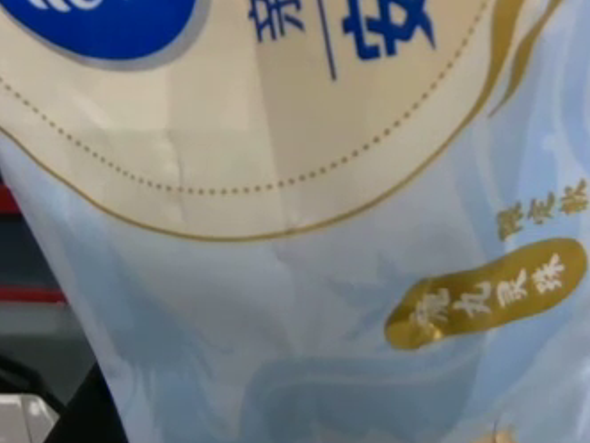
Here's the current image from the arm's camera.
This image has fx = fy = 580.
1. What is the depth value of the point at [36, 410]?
approximately 93.9 centimeters
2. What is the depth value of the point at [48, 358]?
approximately 108.3 centimeters
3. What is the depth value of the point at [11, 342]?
approximately 107.9 centimeters
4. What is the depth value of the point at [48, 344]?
approximately 108.8 centimeters
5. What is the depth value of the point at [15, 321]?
approximately 108.7 centimeters
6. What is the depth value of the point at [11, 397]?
approximately 95.1 centimeters
